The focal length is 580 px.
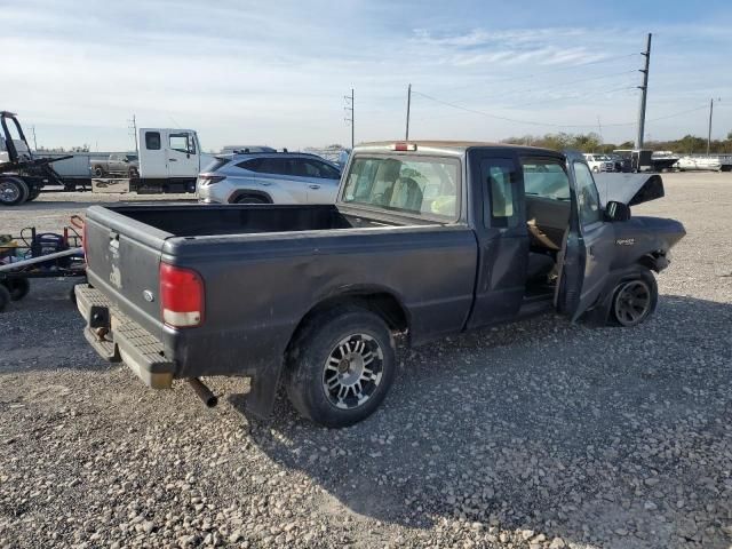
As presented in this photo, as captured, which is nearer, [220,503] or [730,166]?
[220,503]

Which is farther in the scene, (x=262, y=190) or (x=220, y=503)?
(x=262, y=190)

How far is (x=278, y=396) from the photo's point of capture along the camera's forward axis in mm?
4133

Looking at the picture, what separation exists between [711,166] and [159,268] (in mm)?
58060

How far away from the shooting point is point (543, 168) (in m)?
5.33

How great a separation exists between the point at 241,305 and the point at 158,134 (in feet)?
67.1

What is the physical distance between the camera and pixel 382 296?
12.9 feet

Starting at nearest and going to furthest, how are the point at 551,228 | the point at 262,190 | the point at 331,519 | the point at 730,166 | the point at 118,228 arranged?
the point at 331,519 < the point at 118,228 < the point at 551,228 < the point at 262,190 < the point at 730,166

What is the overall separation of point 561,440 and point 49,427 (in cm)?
322

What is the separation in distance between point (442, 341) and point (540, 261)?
1.22 meters

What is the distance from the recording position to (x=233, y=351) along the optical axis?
10.4 feet

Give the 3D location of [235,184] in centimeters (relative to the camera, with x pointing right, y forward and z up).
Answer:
(-282, 1245, 193)

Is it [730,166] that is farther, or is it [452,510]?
[730,166]

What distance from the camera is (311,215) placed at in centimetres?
555

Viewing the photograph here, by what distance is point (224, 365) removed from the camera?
10.4ft

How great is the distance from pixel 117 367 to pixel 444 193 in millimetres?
2893

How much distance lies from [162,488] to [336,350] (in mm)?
1245

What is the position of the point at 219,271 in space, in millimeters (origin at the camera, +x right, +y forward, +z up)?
(-758, 2986, 15)

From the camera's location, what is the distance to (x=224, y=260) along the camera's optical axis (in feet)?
9.86

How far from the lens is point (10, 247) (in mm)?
6410

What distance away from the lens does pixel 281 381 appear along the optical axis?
3.93 meters

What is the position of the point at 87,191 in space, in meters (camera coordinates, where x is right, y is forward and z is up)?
(-10.93, 22.72, 3.25)

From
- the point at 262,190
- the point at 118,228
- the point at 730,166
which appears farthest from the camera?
the point at 730,166
